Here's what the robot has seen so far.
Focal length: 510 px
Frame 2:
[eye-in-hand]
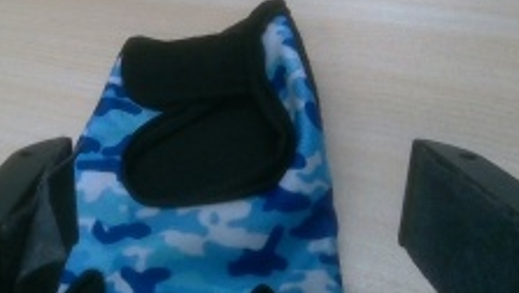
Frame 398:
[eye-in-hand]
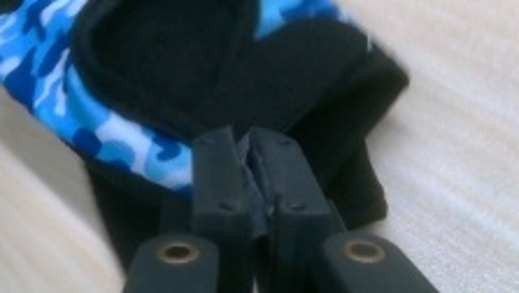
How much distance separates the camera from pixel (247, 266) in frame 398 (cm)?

7.6

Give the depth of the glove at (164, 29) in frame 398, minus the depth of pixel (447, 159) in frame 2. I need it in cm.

2.4

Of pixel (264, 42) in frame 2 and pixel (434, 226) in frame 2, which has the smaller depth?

pixel (434, 226) in frame 2

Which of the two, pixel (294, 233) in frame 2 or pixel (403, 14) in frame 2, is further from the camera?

pixel (403, 14) in frame 2

